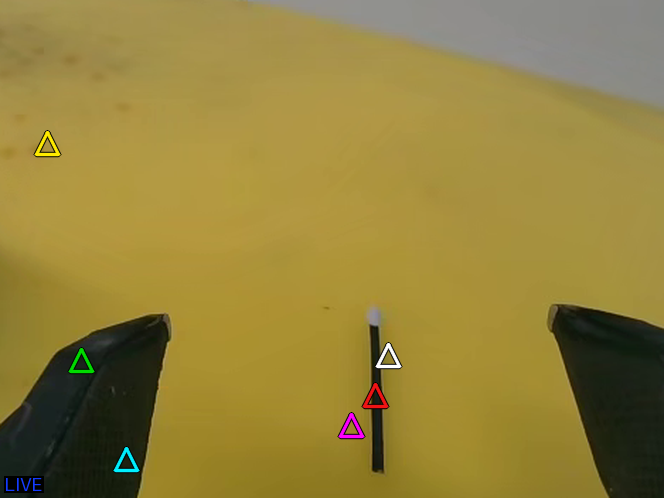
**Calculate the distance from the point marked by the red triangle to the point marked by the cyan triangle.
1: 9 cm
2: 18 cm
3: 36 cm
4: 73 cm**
1

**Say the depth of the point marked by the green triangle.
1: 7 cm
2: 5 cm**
1

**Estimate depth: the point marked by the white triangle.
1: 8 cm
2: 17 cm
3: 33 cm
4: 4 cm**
2

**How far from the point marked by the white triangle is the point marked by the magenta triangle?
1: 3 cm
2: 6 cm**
1

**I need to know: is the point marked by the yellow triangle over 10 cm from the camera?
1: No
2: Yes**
2

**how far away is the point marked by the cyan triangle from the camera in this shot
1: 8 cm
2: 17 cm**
1

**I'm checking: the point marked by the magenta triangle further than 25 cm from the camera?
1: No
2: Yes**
1

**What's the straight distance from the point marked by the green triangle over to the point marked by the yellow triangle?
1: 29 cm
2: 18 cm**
2

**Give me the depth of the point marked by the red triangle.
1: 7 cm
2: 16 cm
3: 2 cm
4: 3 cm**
2

